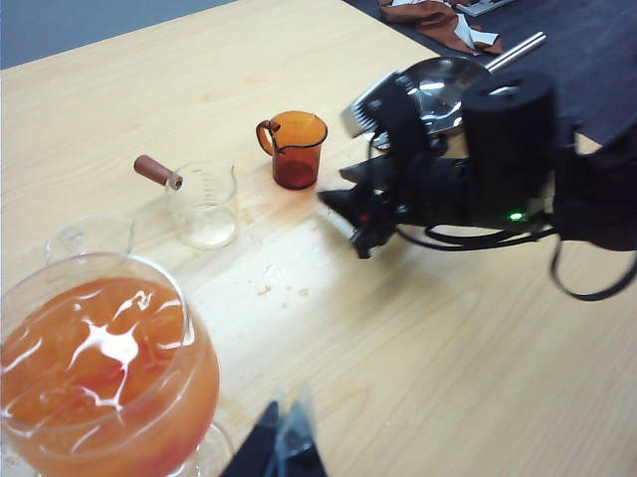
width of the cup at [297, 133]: 6 cm
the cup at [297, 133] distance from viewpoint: 45 cm
